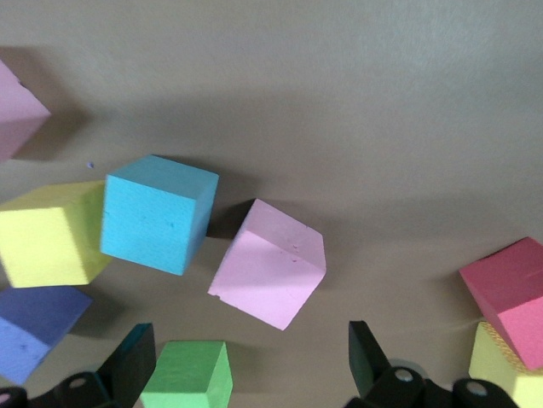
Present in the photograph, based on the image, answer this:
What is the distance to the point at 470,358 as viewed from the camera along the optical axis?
0.31 metres

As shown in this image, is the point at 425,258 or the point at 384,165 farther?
the point at 425,258

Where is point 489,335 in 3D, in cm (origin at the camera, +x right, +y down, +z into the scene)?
(18.7, 11.3, 27.8)

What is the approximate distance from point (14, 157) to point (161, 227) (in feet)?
0.53

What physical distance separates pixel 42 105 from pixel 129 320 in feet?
0.68

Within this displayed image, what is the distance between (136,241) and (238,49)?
0.15 meters

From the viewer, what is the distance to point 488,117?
0.23 m

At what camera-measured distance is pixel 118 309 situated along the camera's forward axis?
32.2cm

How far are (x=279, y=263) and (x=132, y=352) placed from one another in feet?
0.37

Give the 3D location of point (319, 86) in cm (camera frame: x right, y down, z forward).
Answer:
(3.4, -8.4, 23.5)

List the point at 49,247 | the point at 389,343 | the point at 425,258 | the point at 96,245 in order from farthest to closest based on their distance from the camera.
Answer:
the point at 389,343, the point at 425,258, the point at 96,245, the point at 49,247

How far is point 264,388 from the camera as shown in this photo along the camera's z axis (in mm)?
344

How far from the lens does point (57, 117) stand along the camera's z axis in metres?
0.26

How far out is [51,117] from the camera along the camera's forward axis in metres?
0.26

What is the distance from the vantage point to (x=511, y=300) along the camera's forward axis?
22.5 centimetres

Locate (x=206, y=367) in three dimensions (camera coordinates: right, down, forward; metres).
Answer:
(-0.058, 0.147, 0.295)

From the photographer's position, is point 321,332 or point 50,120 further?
point 321,332

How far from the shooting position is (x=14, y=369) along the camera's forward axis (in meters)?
0.27

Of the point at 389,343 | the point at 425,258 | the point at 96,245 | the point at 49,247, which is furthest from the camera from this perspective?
the point at 389,343

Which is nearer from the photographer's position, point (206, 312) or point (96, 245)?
point (96, 245)

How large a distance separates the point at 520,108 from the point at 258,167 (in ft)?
0.63

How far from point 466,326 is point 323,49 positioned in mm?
269

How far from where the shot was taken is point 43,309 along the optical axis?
0.929 ft
